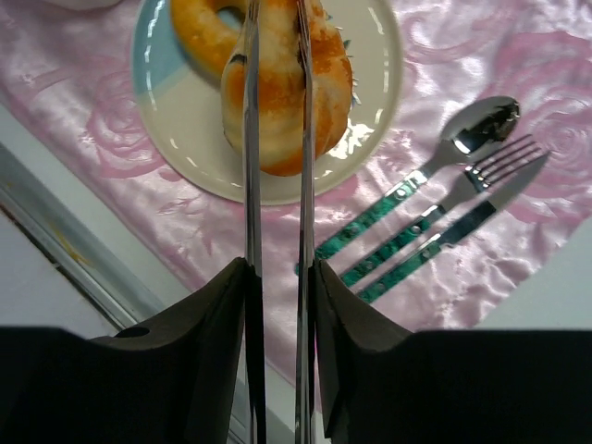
Prompt: What's the distance from my viewpoint to pixel (445, 238) (mm)?
Response: 295 mm

Prompt: Pixel (377, 155) to pixel (209, 43), how far (mm)?
Response: 148 mm

Prompt: At what distance from the camera does pixel (182, 293) appear (mm)?
Response: 299 mm

Prompt: Find the distance between pixel (517, 286) and the camera. I need it in mm.
Response: 303 mm

Prompt: How far back from the lens is pixel (209, 43) (mm)?
Response: 241 mm

Prompt: Which is at a greater distance from the camera, pixel (178, 311) or pixel (377, 155)?
Response: pixel (377, 155)

